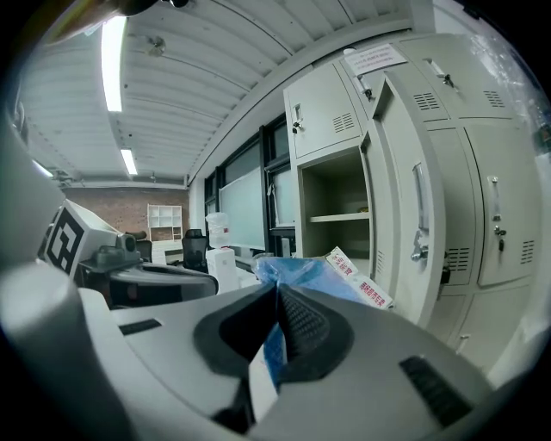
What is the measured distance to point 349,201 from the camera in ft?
2.39

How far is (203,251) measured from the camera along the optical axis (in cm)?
214.6

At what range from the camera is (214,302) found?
0.213 ft

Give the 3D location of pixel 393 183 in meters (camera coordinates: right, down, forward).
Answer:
(0.220, -0.072, 0.196)

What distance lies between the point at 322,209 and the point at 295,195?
0.831 feet

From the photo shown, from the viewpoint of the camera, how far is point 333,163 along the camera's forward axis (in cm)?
47.0

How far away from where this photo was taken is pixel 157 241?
3148 mm

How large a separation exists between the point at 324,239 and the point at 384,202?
0.47 metres

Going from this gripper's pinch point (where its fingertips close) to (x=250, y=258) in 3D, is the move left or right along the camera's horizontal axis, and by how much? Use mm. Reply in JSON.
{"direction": "left", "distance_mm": 495}

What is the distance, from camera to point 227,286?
1480 millimetres

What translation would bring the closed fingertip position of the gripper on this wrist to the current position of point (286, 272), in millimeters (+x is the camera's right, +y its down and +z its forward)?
(15, 1, 23)

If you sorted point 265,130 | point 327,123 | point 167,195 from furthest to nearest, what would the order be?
point 167,195, point 265,130, point 327,123

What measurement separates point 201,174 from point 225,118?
1.94 m

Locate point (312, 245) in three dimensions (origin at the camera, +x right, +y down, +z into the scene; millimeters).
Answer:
(148, 107, 558)

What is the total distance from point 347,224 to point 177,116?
8.912ft

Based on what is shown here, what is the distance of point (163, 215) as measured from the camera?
3299mm

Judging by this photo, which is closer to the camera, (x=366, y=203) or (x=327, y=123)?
(x=327, y=123)

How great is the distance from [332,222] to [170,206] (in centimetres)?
464.5

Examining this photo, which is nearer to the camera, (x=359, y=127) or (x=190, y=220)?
(x=359, y=127)

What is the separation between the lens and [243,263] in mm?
2304

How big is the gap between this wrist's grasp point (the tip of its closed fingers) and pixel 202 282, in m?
0.07

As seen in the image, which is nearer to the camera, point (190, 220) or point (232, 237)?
point (232, 237)

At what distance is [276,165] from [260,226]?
34.06 inches

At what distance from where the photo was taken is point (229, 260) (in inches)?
60.27

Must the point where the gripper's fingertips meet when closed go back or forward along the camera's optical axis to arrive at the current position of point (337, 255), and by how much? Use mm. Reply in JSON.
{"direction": "forward", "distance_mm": 119}

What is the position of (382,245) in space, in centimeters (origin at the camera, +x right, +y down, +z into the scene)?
(26.6, 6.2, 27.8)

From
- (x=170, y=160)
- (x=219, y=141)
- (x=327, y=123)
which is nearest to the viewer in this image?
(x=327, y=123)
